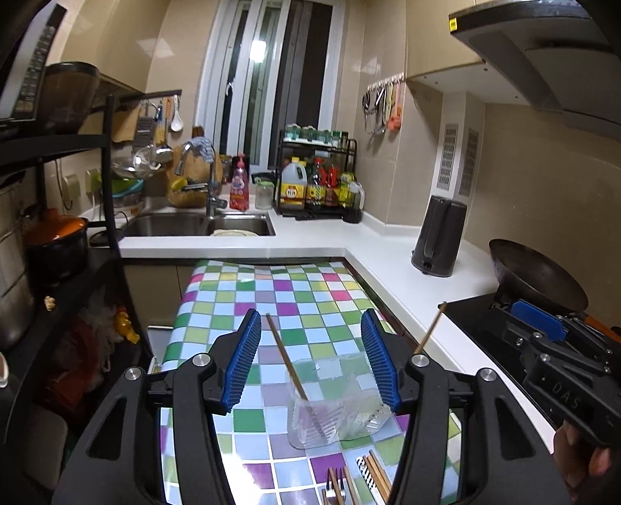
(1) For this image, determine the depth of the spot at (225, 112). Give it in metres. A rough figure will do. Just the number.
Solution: 1.15
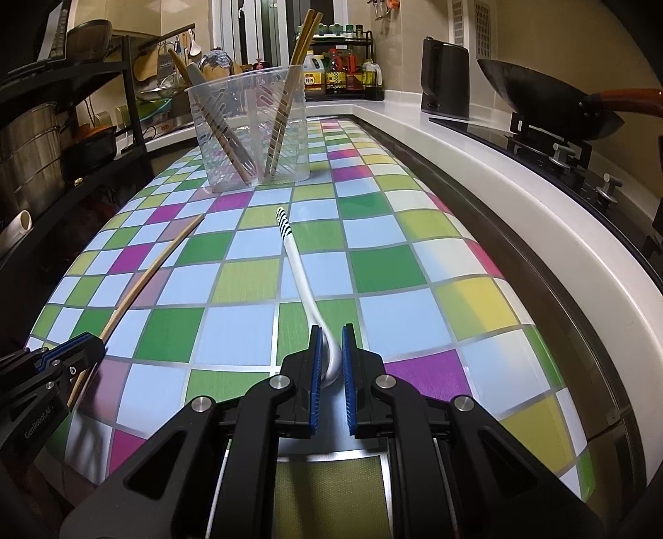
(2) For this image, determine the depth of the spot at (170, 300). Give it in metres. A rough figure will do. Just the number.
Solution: 0.16
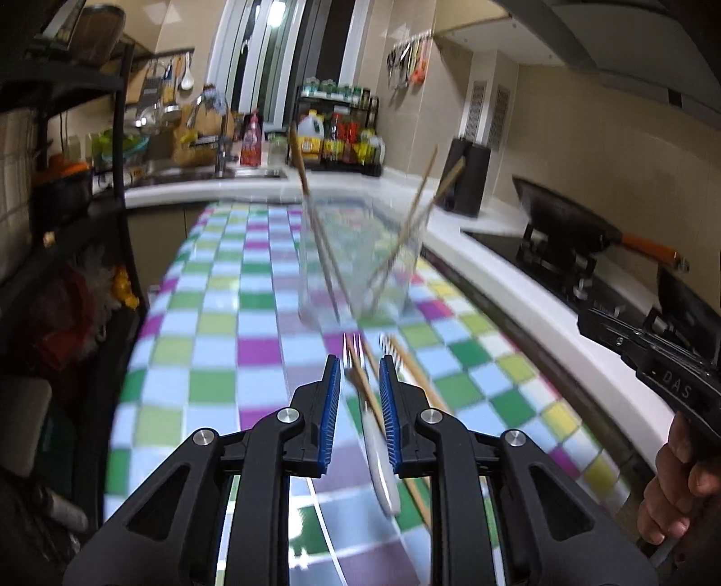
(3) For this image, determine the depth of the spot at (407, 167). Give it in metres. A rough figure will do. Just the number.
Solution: 1.03
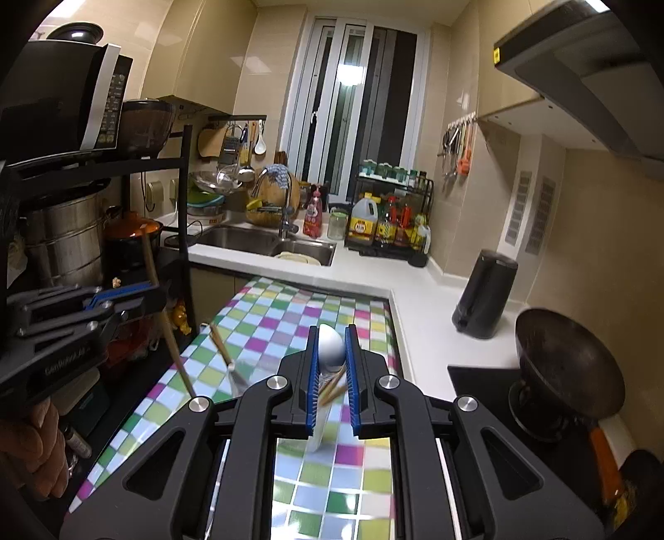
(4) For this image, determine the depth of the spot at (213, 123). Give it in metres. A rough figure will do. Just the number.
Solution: 1.24
